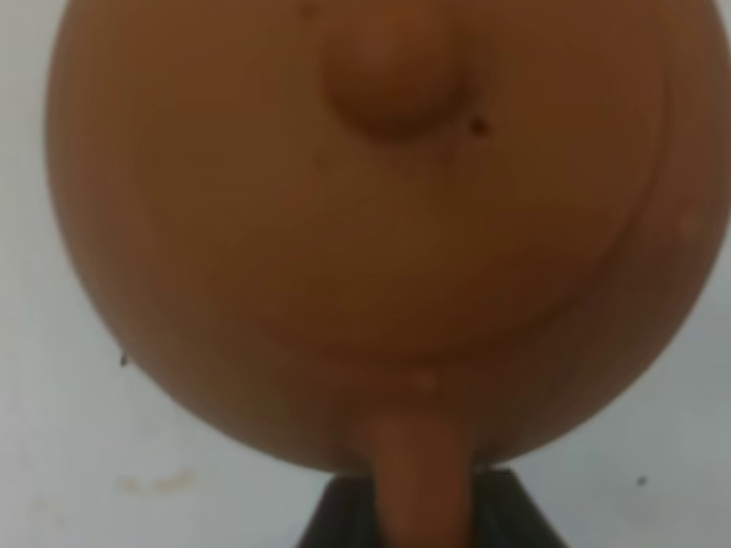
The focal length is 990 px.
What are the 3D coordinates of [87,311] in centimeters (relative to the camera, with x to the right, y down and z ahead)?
(-7.6, 1.0, 27.4)

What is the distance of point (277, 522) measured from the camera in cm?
27.4

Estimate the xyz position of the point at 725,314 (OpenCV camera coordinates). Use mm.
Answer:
(109, 12, 301)

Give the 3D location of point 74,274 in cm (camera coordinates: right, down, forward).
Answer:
(-7.8, 0.0, 27.0)

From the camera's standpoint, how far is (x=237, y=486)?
0.897 feet

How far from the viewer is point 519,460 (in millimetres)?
288

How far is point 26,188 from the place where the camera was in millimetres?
278

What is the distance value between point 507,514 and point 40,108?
0.218 meters

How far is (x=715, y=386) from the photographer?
29.7 centimetres

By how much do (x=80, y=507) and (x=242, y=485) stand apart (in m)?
0.042

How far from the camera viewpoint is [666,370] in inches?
11.67

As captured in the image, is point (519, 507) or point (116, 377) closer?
point (519, 507)

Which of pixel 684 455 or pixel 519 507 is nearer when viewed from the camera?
pixel 519 507

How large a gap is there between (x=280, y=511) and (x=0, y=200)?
11.5 cm

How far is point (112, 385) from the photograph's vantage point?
10.75 inches

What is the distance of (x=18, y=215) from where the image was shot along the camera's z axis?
0.277 m

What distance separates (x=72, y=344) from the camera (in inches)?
10.76

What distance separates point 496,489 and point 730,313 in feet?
0.702

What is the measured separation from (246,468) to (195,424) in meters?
0.018

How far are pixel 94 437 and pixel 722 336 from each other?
7.25 inches

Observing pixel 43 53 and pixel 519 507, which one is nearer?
pixel 519 507
